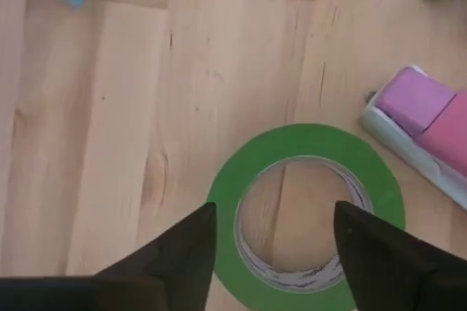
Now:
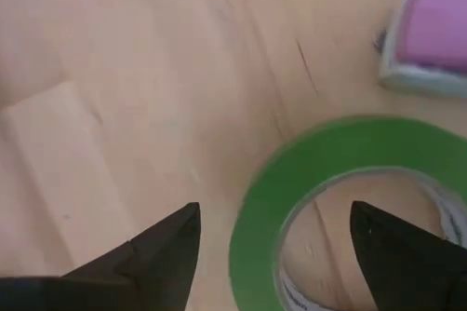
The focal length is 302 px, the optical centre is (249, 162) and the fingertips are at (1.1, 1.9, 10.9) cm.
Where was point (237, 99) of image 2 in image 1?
[270, 85]
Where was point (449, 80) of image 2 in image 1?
[394, 129]
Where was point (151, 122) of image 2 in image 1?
[206, 67]
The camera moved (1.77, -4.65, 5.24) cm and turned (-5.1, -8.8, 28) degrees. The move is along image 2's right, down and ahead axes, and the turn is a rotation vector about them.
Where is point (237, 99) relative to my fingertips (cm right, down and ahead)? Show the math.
Same point in image 1: (270, 85)
Lens distortion: small
Without the rotation = (270, 85) rotated by (5.1, 8.8, -28) degrees = (270, 43)
Shift in y = 43 - 99 = -56 px
Pixels from centre = 43 - 162 = -119 px
Depth = (focal length · move down - pixels from centre · move ahead) / shift = (302 · (-4.65) - (-119) · 5.24) / (-56) = (-1404.3 - (-623.56)) / (-56) = -780.74 / (-56) = 13.9 cm
Right of the camera = (x - centre x) · depth / focal length = (237 - 249) · 13.9 / 302 = -0.6 cm
Down from the camera = (y - centre y) · depth / focal length = (99 - 162) · 13.9 / 302 = -2.9 cm
Offset = (right, down, depth) - fingertips = (-0.6, -2.9, 13.9) - (1.1, 1.9, 10.9) = (-1.7, -4.8, 3.0) cm
Between the fingers? no
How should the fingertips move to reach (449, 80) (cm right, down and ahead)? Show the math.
Same point in image 1: (394, 129)
Lens distortion: small
Without the rotation = (394, 129) rotated by (5.1, 8.8, -28) degrees = (414, 15)
Shift in y = 15 - 80 = -65 px
Pixels from centre = 15 - 162 = -147 px
Depth = (focal length · move down - pixels from centre · move ahead) / shift = (302 · (-4.65) - (-147) · 5.24) / (-65) = (-1404.3 - (-770.28)) / (-65) = -634.02 / (-65) = 9.8 cm
Right of the camera = (x - centre x) · depth / focal length = (449 - 249) · 9.8 / 302 = 6.5 cm
Down from the camera = (y - centre y) · depth / focal length = (80 - 162) · 9.8 / 302 = -2.7 cm
Offset = (right, down, depth) - fingertips = (6.5, -2.7, 9.8) - (1.1, 1.9, 10.9) = (5.4, -4.6, -1.1) cm
Between the fingers? no
